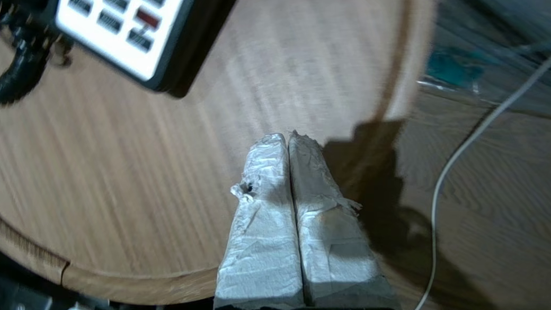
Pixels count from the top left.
| depth reading for the round desk seen at 138,185 | 24 cm. |
| the point at 53,25 depth estimate | 20 cm. |
| range delta the point at 148,190 minus the point at 250,309 | 17 cm. |
| the point at 250,309 distance from the round desk seen at 138,185 | 19 cm. |
| the point at 402,36 z-depth | 20 cm. |
| the point at 439,245 distance to camera | 78 cm. |
| camera range to the point at 194,290 | 23 cm. |
| viewer distance to the point at 347,6 | 20 cm. |
